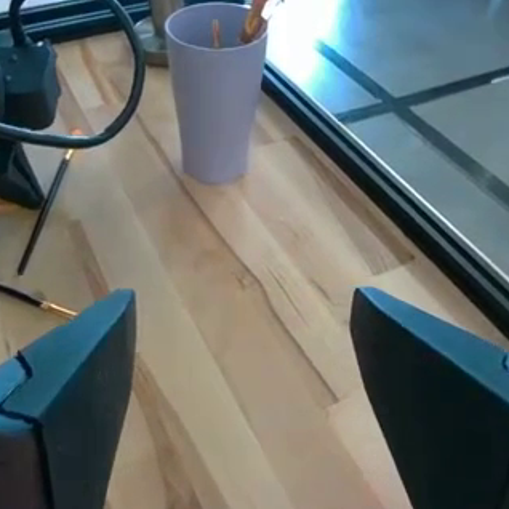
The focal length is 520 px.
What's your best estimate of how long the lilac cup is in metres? Looks like 0.143 m.
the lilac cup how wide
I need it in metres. I'd say 0.066 m.
